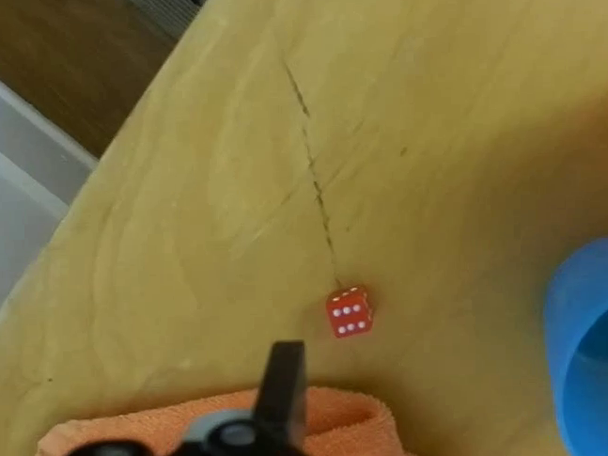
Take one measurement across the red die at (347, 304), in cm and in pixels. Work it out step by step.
True size ≈ 1.9 cm
Endpoints: (343, 287), (355, 335)
Apparent size = √((355 - 343)² + (335 - 287)²) = 49 px
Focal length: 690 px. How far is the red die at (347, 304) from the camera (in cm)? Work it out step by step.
Distance from the camera = focal length × true size / apparent size = 690 × 1.9 / 49 = 26.8 cm
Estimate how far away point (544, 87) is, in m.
0.25
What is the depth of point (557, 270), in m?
0.27
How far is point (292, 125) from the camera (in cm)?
26.3
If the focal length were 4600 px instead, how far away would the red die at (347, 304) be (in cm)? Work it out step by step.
Distance from the camera = focal length × true size / apparent size = 4600 × 1.9 / 49 = 178.4 cm
